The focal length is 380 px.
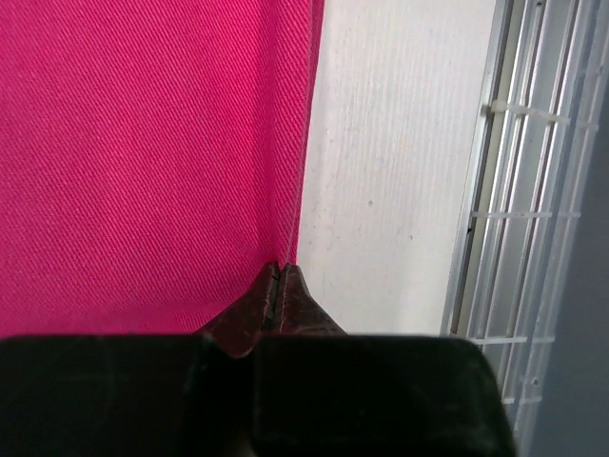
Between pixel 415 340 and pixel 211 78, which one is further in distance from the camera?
pixel 211 78

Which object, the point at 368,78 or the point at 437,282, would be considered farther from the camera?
the point at 437,282

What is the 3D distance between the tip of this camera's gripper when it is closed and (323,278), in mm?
76

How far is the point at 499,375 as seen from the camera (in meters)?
0.291

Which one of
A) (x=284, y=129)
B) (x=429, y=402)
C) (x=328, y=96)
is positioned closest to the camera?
(x=429, y=402)

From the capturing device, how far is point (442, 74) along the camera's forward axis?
0.226 meters

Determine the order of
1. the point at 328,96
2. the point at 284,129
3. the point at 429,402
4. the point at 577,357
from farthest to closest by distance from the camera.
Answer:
1. the point at 577,357
2. the point at 328,96
3. the point at 284,129
4. the point at 429,402

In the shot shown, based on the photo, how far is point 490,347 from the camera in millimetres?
282

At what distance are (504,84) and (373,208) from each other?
4.90 inches

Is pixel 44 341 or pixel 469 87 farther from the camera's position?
pixel 469 87

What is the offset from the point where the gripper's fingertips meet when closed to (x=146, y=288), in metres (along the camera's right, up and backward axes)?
(-0.056, -0.006, -0.003)

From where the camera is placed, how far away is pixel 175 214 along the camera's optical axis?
151 mm

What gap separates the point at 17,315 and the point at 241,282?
9.6cm

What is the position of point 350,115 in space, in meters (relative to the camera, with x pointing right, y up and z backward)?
(0.030, 0.066, -0.210)

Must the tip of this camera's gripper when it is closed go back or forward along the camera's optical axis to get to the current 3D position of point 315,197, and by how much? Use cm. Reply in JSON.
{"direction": "forward", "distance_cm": 6.2}

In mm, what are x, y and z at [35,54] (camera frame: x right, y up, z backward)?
(-99, 67, -140)

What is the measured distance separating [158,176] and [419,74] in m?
0.163

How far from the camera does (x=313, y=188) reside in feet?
0.690

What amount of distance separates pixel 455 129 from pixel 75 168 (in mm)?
212

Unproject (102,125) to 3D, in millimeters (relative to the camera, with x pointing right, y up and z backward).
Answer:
(-75, 41, -142)

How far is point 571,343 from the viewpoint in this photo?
0.310 meters

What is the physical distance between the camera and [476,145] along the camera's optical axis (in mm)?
244

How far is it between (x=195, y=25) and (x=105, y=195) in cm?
7.6

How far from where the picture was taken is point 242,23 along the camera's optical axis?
149 mm

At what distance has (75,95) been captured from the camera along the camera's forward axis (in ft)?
0.459

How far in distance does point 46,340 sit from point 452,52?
0.834 feet

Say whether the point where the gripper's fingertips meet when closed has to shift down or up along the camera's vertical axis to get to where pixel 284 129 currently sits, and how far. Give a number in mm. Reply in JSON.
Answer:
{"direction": "up", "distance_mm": 55}
